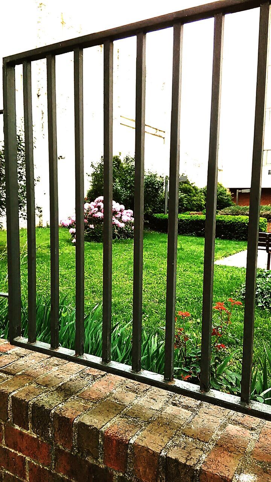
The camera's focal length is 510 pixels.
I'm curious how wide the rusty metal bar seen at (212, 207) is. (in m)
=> 0.02 m
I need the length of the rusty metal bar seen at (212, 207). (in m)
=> 0.93 m
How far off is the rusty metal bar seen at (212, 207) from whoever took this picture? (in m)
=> 1.25 m
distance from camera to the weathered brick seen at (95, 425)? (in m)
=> 1.26 m
